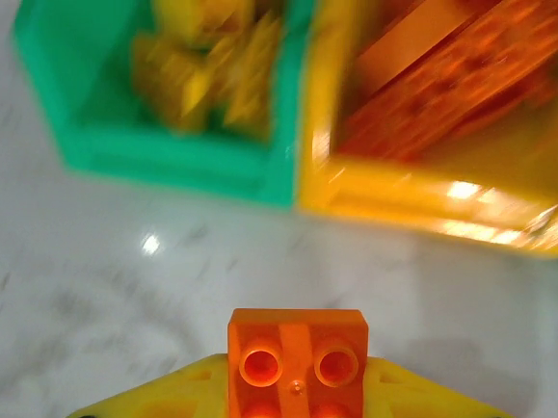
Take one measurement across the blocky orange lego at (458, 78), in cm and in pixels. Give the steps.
Physical size: about 3.2 cm
Edge pixels: (438, 51), (479, 107)
Apparent size = sqrt((479 - 438)^2 + (107 - 51)^2) = 69 px
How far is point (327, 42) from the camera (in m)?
0.135
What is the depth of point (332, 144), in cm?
16.1
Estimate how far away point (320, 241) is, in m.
0.204
